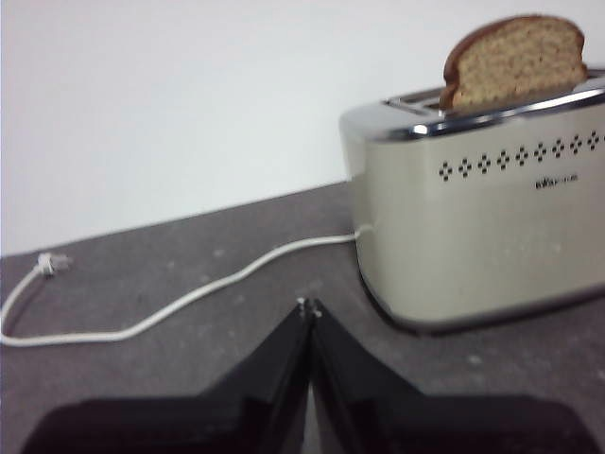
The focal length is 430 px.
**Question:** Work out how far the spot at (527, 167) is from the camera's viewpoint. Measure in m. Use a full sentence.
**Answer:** The distance from the camera to the spot at (527, 167) is 0.296 m.

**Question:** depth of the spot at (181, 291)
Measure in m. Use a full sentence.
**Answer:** In camera coordinates, the spot at (181, 291) has a depth of 0.509 m.

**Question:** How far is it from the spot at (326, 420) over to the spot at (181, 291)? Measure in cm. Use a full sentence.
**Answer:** The actual distance between the spot at (326, 420) and the spot at (181, 291) is close to 44.2 cm.

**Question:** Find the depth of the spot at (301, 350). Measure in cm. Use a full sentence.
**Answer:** The spot at (301, 350) lies at roughly 10.5 cm from the camera.

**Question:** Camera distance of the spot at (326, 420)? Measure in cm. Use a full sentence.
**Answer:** The spot at (326, 420) is at a depth of 9.6 cm.

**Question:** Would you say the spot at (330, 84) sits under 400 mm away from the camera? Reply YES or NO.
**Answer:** NO

